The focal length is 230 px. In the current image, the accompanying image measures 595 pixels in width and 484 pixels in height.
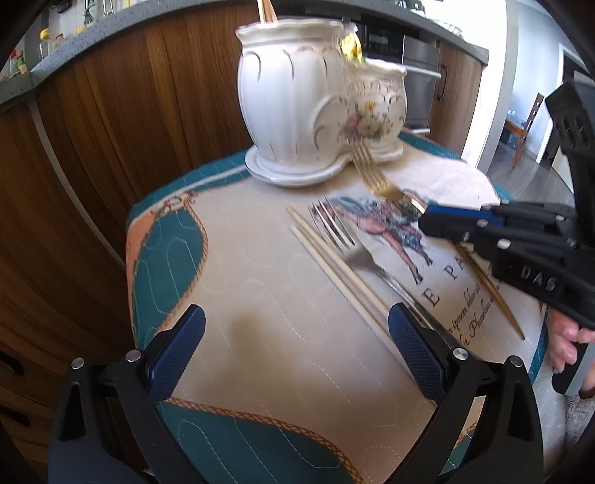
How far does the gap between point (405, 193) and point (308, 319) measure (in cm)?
16.0

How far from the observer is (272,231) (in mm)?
181

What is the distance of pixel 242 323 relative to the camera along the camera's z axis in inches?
5.18

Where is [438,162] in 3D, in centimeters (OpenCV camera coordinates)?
(19.5, -11.1, 25.1)

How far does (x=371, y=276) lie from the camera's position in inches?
5.90

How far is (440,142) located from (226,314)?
1026mm

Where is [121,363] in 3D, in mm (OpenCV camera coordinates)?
(-61, 42, 55)

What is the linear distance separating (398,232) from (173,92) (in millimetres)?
424

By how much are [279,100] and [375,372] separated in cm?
18.3

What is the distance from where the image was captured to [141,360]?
2.38 inches

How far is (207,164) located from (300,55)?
0.571ft

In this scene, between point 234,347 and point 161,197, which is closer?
point 234,347

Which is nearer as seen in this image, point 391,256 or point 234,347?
point 234,347

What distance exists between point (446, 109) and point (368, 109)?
2.644ft

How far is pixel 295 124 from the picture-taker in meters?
0.152

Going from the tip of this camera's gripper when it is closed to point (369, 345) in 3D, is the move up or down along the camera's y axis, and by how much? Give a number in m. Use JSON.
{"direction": "down", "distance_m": 0.024}

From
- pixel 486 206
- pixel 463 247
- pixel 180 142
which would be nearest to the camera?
pixel 486 206

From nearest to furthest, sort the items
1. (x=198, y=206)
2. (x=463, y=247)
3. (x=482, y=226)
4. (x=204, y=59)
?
1. (x=482, y=226)
2. (x=463, y=247)
3. (x=198, y=206)
4. (x=204, y=59)

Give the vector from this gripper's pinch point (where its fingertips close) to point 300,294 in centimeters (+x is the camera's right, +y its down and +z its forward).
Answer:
(0.4, -0.3, 1.4)

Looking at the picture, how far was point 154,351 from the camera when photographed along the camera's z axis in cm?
6.8

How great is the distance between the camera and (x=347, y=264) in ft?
0.518

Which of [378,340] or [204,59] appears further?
[204,59]

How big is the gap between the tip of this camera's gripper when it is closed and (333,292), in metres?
0.029

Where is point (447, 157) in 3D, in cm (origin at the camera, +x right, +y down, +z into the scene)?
(22.3, -12.6, 26.2)

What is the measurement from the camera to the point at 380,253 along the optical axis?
0.162m

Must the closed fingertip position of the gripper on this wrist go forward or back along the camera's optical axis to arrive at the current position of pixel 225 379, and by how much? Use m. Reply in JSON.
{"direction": "back", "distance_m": 0.022}

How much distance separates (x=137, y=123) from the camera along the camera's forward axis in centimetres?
30.6
